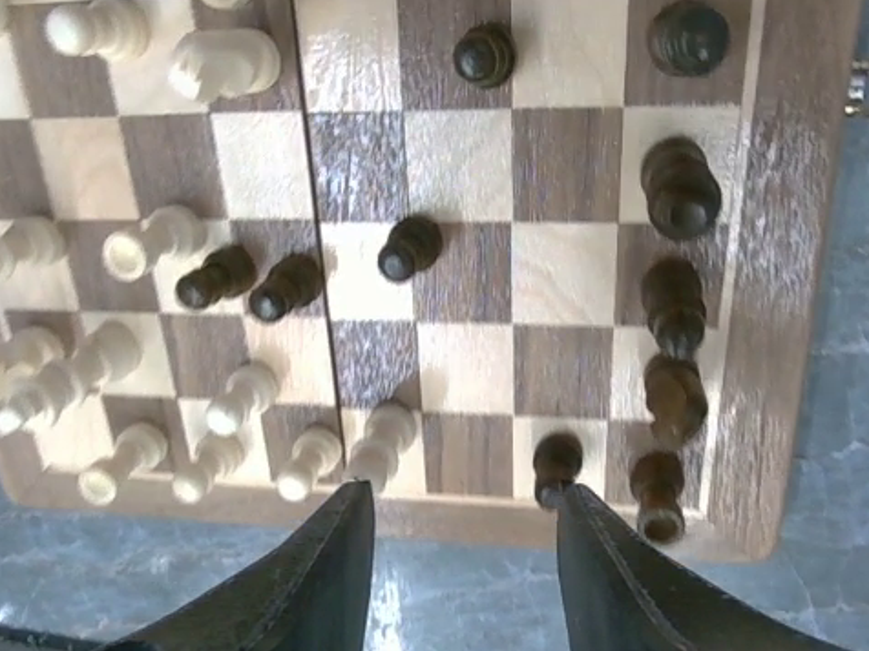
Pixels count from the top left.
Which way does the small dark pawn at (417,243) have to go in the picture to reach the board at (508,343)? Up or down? down
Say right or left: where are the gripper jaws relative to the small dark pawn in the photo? right
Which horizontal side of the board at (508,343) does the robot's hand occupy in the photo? left
